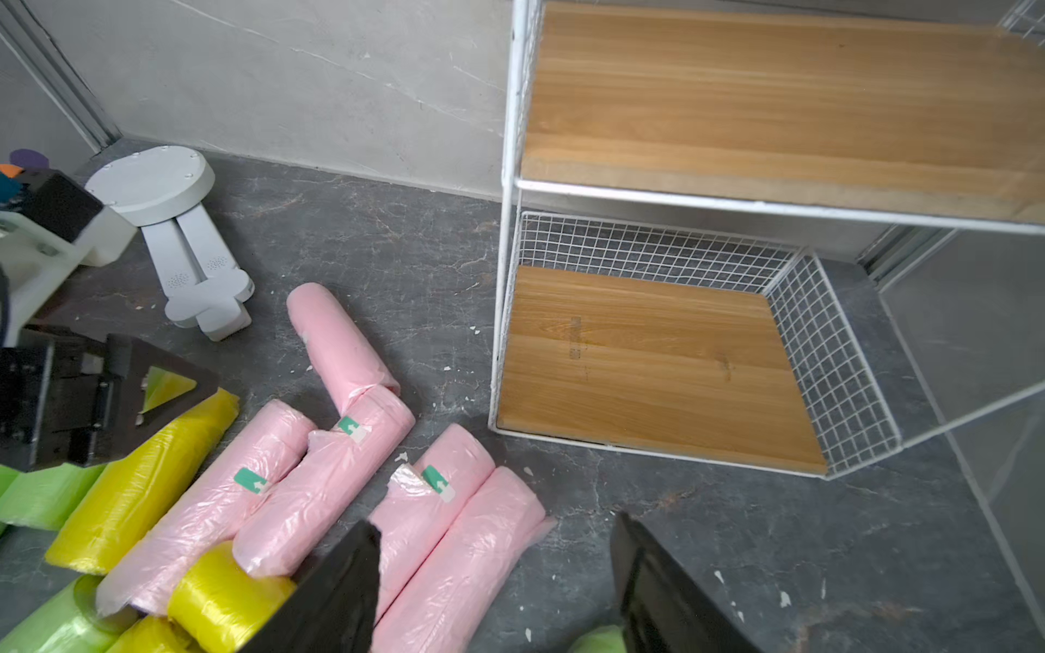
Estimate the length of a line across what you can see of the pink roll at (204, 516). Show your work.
Actual size ~ 4.6 cm
Opposite edges: (182, 495), (228, 538)
Apparent size = sqrt((228 - 182)**2 + (538 - 495)**2) = 63 px
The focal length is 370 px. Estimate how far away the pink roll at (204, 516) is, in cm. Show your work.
Depth = focal length * actual size / apparent size = 370 * 4.6 / 63 = 27.0 cm
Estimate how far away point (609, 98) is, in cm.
16.8
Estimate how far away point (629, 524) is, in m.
0.09
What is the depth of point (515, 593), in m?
0.27
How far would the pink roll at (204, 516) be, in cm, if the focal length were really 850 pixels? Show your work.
Depth = focal length * actual size / apparent size = 850 * 4.6 / 63 = 62.1 cm
